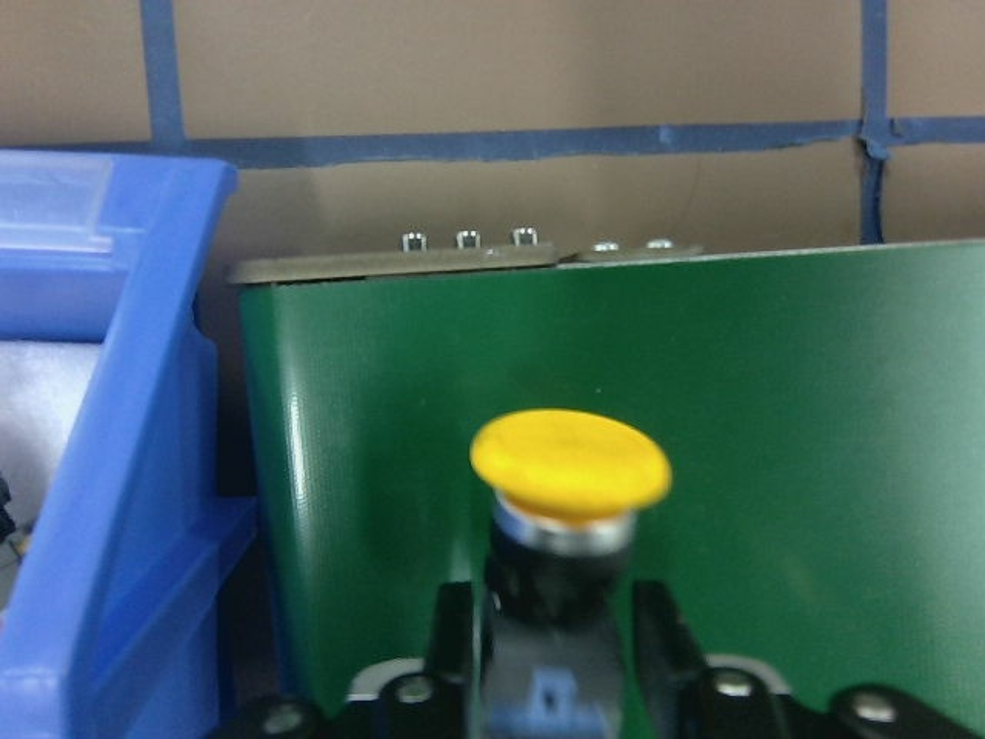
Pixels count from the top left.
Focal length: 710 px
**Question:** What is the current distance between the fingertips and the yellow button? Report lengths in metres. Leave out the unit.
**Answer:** 0.042

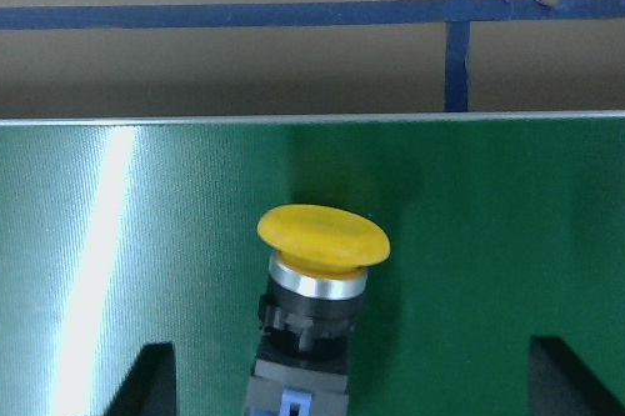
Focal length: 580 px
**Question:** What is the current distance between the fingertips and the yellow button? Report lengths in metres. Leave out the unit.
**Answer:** 0.033

